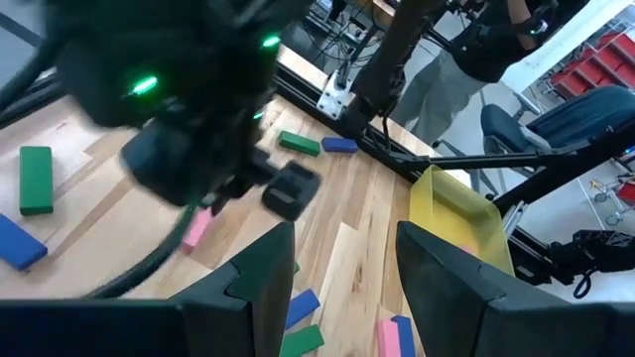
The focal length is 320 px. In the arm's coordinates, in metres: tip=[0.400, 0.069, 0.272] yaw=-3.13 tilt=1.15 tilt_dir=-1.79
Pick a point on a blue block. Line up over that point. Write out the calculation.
Blue block: at (23, 251)
Where the gripper would land: below the picture
Error right in the picture ≈ -0.169 m
Error up in the picture ≈ 0.085 m
Picture right, in the arm's axes = (cos(yaw), sin(yaw)) = (cos(-3.13), sin(-3.13)) = (-1.000, -0.012)
Picture up, in the arm's axes = (-sin(yaw), cos(yaw)) = (0.012, -1.000)
Move = error right × picture right + error up × picture up = -0.169 × (-1.000, -0.012) + 0.085 × (0.012, -1.000) = (0.170, -0.083) m
Goal = tip + move = (0.400, 0.069) + (0.170, -0.083) = (0.570, -0.014) m
Length of the move = √(0.170² + (-0.083)²) = 0.189 m
Lined up to begin with (within 0.02 m)? 0.189 ≥ 0.02, so no
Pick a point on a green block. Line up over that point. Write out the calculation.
Green block: at (36, 157)
Where the gripper would land: below the picture
Error right in the picture ≈ -0.209 m
Error up in the picture ≈ 0.181 m
Picture right, in the arm's axes = (cos(yaw), sin(yaw)) = (cos(-3.13), sin(-3.13)) = (-1.000, -0.012)
Picture up, in the arm's axes = (-sin(yaw), cos(yaw)) = (0.012, -1.000)
Move = error right × picture right + error up × picture up = -0.209 × (-1.000, -0.012) + 0.181 × (0.012, -1.000) = (0.211, -0.178) m
Goal = tip + move = (0.400, 0.069) + (0.211, -0.178) = (0.611, -0.109) m
Length of the move = √(0.211² + (-0.178)²) = 0.276 m
Lined up to begin with (within 0.02 m)? 0.276 ≥ 0.02, so no
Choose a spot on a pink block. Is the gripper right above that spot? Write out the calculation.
Pink block: at (387, 326)
Where the gripper would land: below the picture
Error right in the picture ≈ 0.238 m
Error up in the picture ≈ 0.089 m
Picture right, in the arm's axes = (cos(yaw), sin(yaw)) = (cos(-3.13), sin(-3.13)) = (-1.000, -0.012)
Picture up, in the arm's axes = (-sin(yaw), cos(yaw)) = (0.012, -1.000)
Move = error right × picture right + error up × picture up = 0.238 × (-1.000, -0.012) + 0.089 × (0.012, -1.000) = (-0.237, -0.092) m
Goal = tip + move = (0.400, 0.069) + (-0.237, -0.092) = (0.163, -0.023) m
Length of the move = √((-0.237)² + (-0.092)²) = 0.254 m
Lined up (within 0.02 m)? 0.254 ≥ 0.02, so no
